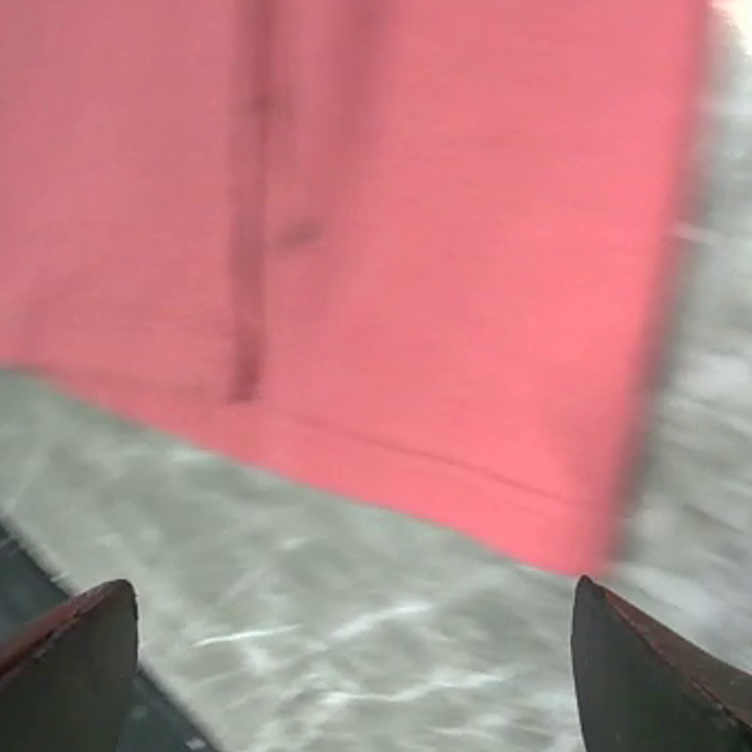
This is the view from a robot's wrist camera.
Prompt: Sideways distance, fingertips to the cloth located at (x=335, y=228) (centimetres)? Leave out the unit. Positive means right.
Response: -1.0

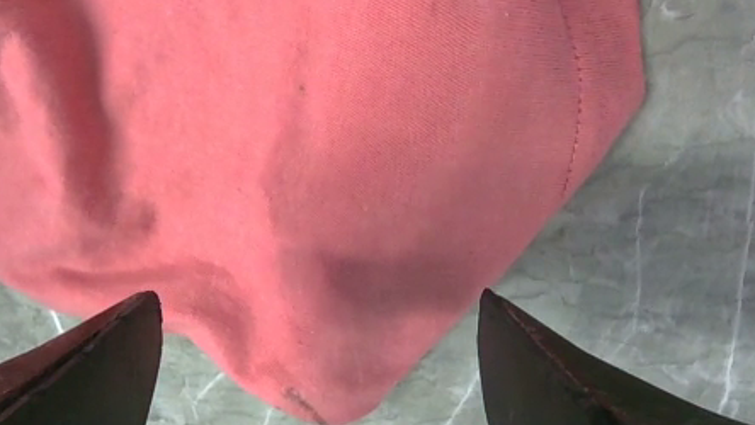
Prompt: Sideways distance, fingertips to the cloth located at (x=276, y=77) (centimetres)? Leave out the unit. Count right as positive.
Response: -1.2

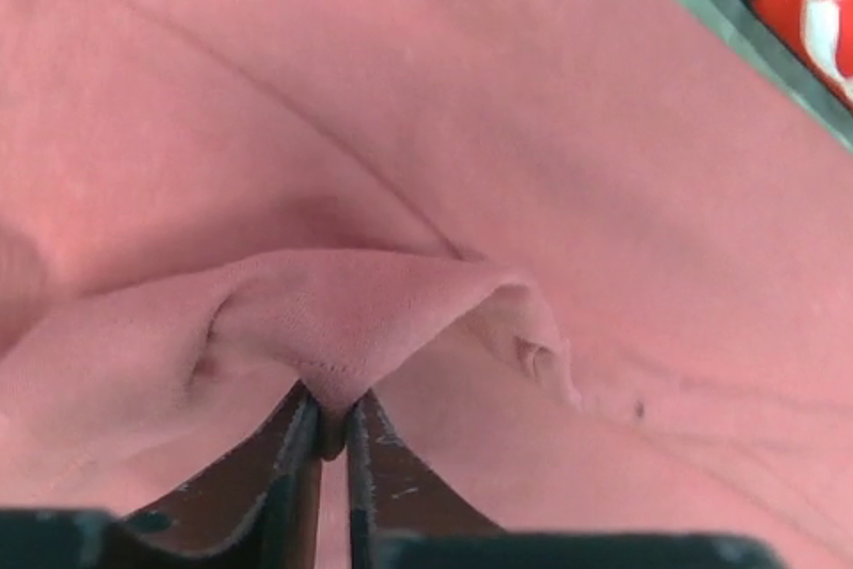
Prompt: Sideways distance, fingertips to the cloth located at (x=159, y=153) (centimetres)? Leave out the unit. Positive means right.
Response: -4.4

